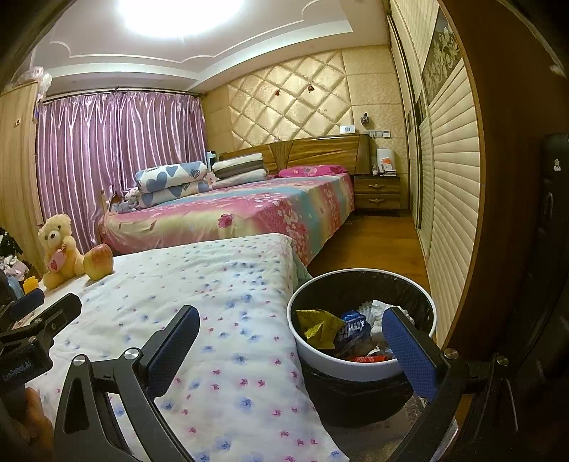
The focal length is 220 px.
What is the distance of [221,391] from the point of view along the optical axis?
151 millimetres

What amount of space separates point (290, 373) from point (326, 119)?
9.212 ft

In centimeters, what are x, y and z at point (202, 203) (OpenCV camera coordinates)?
(-49.0, -23.3, 115.9)

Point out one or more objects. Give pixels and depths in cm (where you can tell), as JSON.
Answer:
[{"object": "crumpled yellow wrapper", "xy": [318, 325], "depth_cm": 26.1}, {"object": "red scrap", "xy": [366, 359]}, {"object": "blue printed wrapper", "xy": [352, 331], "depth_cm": 27.7}]

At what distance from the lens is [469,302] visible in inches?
15.29

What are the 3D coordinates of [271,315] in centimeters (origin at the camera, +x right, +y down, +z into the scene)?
(-2.1, 8.2, 24.5)

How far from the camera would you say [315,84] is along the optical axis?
7.342ft

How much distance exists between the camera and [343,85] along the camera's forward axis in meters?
2.108

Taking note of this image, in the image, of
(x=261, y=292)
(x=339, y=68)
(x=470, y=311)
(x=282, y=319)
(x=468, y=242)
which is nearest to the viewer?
(x=282, y=319)

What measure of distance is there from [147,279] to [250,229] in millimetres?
449

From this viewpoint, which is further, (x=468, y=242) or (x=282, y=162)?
(x=282, y=162)

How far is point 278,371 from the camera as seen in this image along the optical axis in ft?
0.561

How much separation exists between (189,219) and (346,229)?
140.5 cm

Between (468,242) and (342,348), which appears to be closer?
(342,348)

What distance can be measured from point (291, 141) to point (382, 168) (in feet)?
3.825

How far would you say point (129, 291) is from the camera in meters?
0.324

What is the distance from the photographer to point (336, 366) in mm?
187

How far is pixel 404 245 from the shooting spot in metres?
1.476
